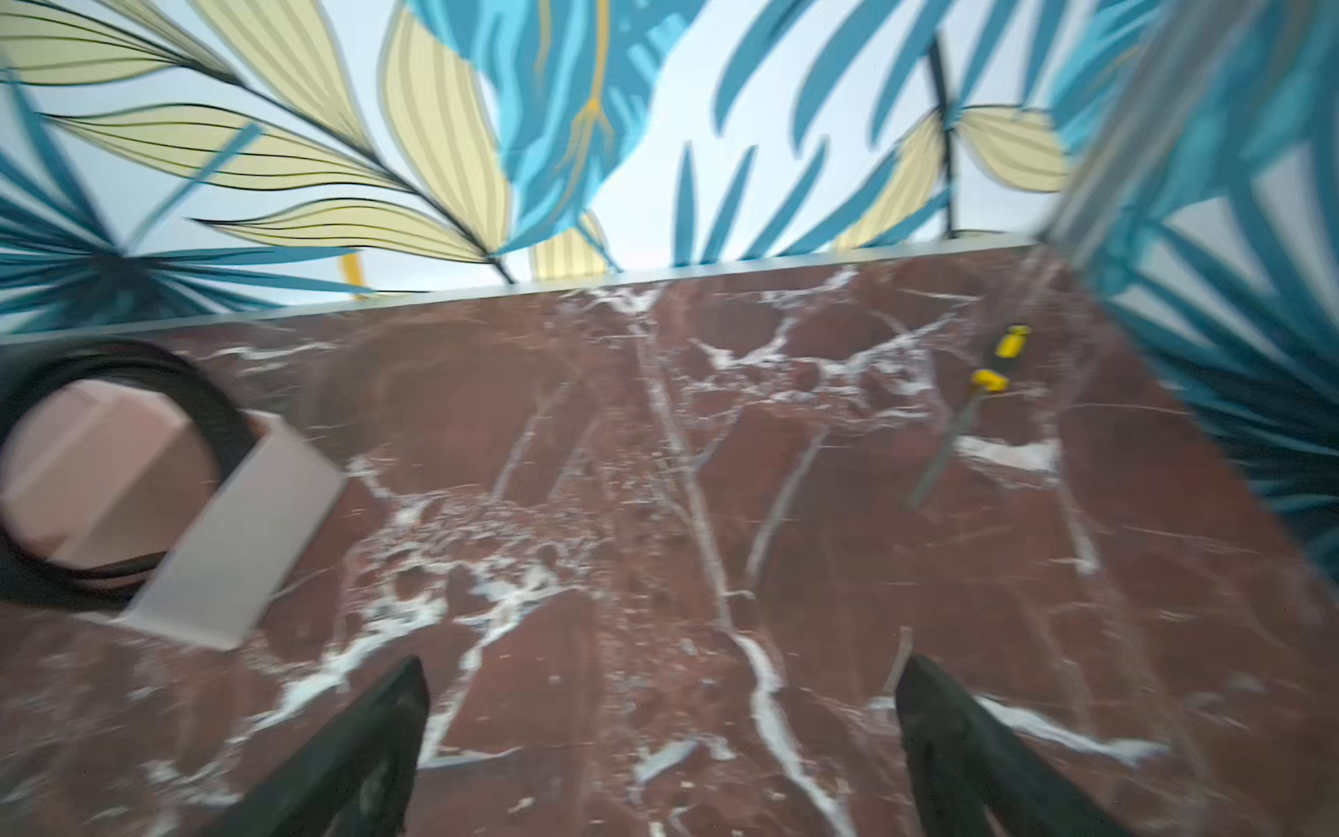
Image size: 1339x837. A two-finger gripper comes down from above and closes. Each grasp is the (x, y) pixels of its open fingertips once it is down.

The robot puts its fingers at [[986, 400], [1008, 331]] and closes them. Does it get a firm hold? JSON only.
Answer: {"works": true}

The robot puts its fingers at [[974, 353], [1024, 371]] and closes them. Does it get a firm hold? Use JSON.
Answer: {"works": true}

